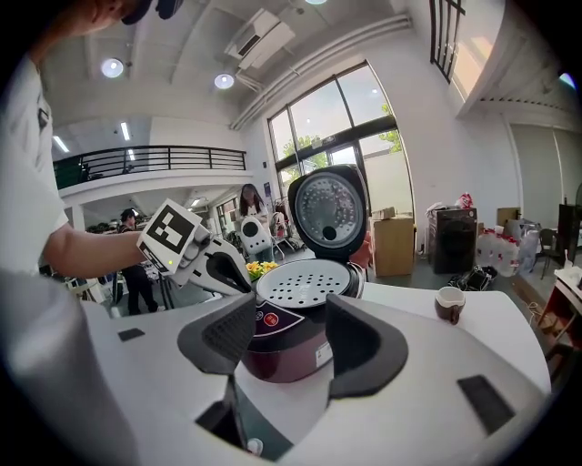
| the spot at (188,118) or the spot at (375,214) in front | The spot at (375,214). |
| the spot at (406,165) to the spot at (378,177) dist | 0.65 meters. |
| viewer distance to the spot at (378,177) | 2.61 meters. |
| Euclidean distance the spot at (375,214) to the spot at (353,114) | 2.62 meters. |
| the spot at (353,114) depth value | 2.54 meters. |
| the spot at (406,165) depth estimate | 2.14 meters. |
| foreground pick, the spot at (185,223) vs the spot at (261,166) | The spot at (185,223). |
